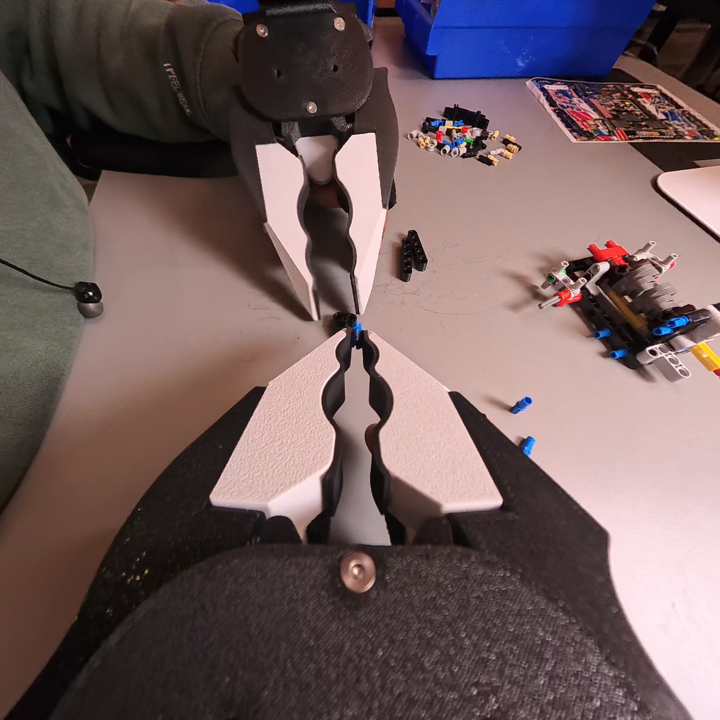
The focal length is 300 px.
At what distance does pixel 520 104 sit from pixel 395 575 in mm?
535

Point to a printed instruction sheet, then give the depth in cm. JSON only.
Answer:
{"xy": [623, 109], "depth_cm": 39.0}

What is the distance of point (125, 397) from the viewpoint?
174mm

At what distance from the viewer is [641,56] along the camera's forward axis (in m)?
1.520

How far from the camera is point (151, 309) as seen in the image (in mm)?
206

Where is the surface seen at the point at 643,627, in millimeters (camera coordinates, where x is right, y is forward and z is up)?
(122, 130, -115)

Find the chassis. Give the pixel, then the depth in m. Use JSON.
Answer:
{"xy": [639, 308], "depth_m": 0.196}

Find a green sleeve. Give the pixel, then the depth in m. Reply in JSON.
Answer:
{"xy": [117, 66], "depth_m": 0.233}

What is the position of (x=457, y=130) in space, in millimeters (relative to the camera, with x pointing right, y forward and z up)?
(110, 340, 258)

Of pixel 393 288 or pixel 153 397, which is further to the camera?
pixel 393 288

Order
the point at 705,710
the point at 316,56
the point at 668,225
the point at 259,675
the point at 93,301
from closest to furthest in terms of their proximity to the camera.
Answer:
the point at 259,675 → the point at 705,710 → the point at 316,56 → the point at 93,301 → the point at 668,225

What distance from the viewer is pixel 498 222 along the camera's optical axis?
26.6cm

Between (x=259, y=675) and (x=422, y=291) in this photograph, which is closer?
(x=259, y=675)

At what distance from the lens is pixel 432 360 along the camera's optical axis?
193 millimetres

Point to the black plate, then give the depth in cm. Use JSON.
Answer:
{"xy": [343, 318], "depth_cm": 20.3}

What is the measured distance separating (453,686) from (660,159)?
502mm

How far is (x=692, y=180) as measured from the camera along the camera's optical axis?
303 millimetres

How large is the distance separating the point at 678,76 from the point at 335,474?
9.765 ft

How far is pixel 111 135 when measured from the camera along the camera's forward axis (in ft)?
0.908

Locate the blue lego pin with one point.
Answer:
(356,336)

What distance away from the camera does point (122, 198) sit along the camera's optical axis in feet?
0.867

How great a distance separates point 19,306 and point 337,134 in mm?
201

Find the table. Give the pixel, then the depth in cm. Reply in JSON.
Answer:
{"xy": [195, 370], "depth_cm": 18.4}
